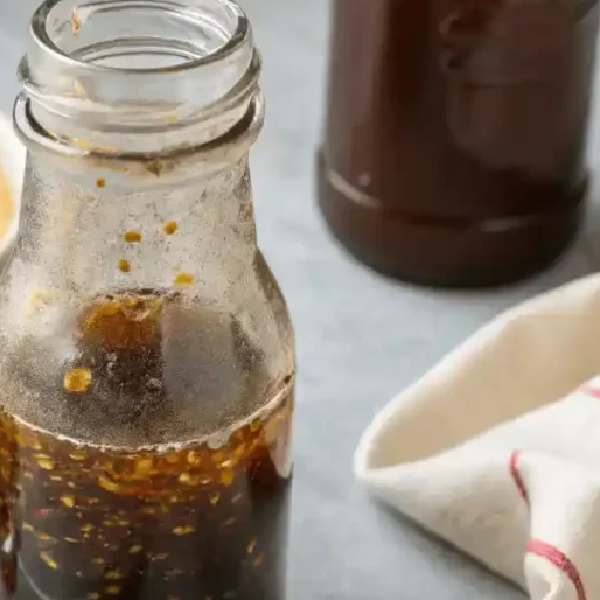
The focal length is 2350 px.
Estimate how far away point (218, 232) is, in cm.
41.0
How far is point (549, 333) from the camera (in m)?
0.514
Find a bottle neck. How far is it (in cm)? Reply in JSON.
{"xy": [138, 70], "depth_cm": 38.0}
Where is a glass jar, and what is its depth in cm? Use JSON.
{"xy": [137, 372], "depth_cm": 41.2}
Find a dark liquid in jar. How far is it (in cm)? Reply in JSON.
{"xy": [135, 553], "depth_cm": 42.4}
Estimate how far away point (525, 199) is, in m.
0.553
